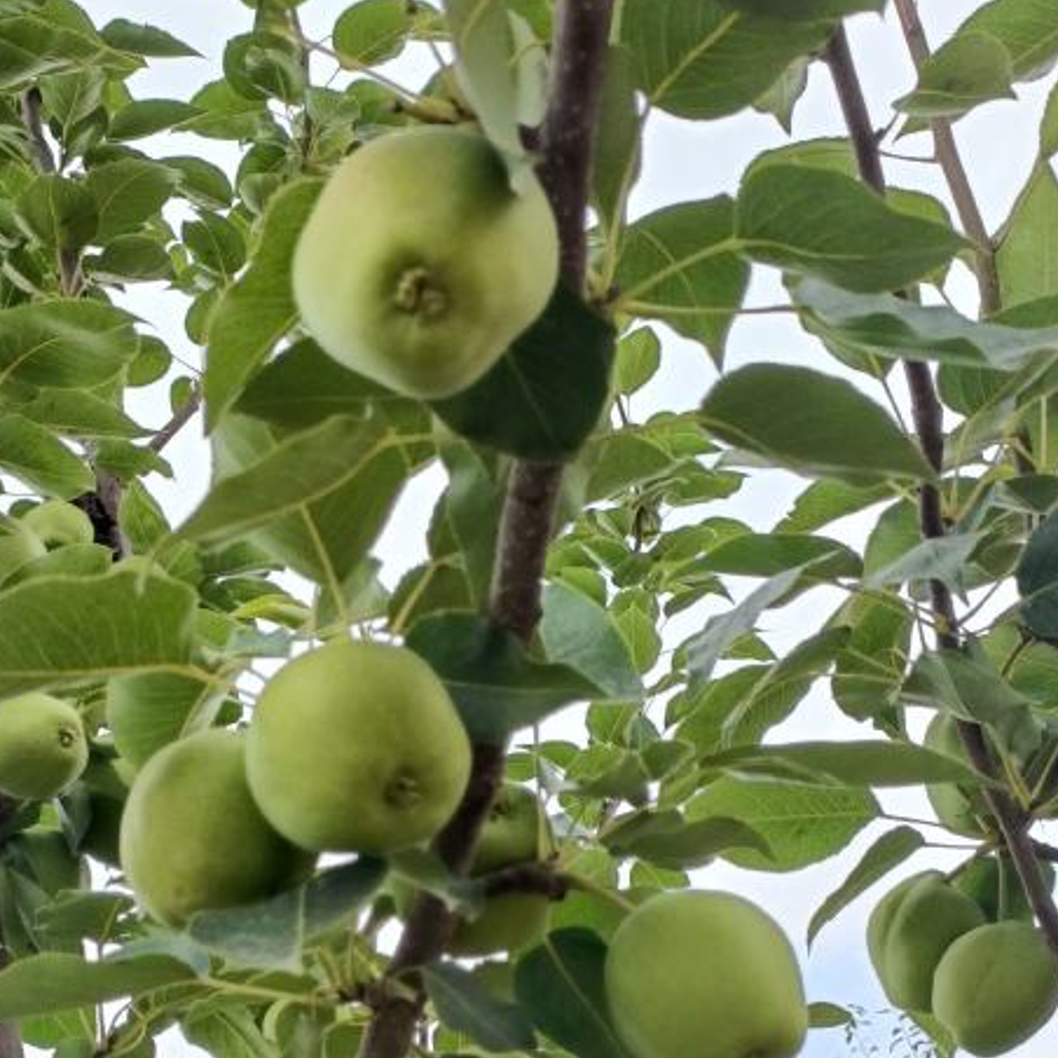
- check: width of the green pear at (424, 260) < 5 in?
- Yes.
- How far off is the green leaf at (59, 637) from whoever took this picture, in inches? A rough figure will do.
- 37 in.
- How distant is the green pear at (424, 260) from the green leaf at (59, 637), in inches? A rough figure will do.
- 8 in.
